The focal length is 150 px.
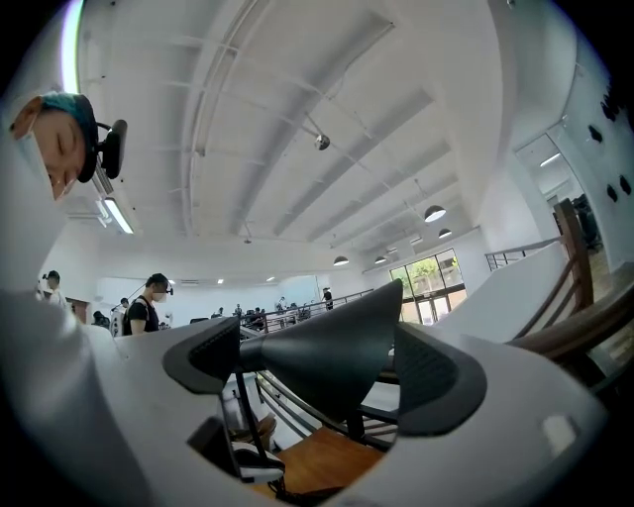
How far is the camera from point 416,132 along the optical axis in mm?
2310

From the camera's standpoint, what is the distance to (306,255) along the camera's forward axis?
20.346ft

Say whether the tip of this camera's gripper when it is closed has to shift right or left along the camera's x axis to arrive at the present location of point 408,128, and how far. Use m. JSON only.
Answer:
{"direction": "right", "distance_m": 1.937}

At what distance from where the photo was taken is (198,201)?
292.1 cm

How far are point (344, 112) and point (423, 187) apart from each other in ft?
11.399

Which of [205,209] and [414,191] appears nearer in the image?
[205,209]

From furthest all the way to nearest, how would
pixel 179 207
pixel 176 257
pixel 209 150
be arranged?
pixel 176 257
pixel 179 207
pixel 209 150

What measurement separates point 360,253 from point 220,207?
6.607 meters

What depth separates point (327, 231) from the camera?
5.467m

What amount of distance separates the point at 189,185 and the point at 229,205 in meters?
1.230

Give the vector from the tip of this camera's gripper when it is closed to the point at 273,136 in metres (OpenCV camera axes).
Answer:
(-0.680, -2.015, 2.087)

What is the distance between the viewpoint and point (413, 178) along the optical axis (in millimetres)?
3499

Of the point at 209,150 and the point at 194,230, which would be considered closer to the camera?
the point at 209,150

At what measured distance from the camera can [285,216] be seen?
471.1cm

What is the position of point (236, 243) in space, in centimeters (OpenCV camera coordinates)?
(-266.2, -20.3, 482.2)

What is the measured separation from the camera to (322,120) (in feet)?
6.834

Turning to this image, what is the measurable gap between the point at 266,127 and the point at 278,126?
198 mm

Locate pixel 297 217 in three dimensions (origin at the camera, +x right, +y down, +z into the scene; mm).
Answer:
(-493, -985, 4569)

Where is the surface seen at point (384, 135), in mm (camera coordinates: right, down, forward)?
(1403, -2242, 2359)

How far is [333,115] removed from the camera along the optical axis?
2015mm

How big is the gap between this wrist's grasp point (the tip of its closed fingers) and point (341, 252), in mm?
7174

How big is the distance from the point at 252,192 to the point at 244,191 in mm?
192

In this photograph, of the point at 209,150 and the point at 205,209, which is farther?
the point at 205,209

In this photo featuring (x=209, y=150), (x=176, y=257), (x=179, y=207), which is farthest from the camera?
(x=176, y=257)

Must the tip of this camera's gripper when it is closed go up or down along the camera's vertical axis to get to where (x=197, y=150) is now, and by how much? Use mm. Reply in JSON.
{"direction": "up", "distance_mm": 1664}

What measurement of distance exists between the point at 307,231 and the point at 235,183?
3.233 m

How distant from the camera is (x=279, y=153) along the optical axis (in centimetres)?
241.4
